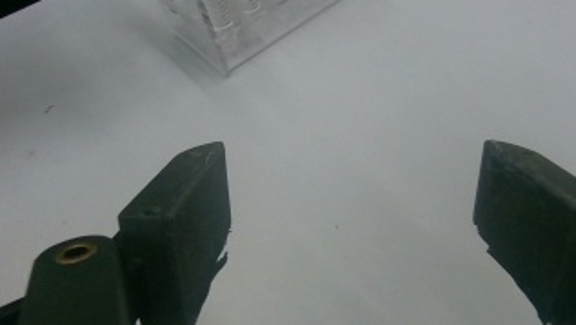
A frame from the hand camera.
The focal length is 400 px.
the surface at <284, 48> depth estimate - 11.8 inches
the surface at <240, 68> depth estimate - 11.7 inches
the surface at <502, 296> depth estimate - 6.8 inches
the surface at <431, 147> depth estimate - 8.9 inches
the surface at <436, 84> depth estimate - 10.0 inches
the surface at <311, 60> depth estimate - 11.3 inches
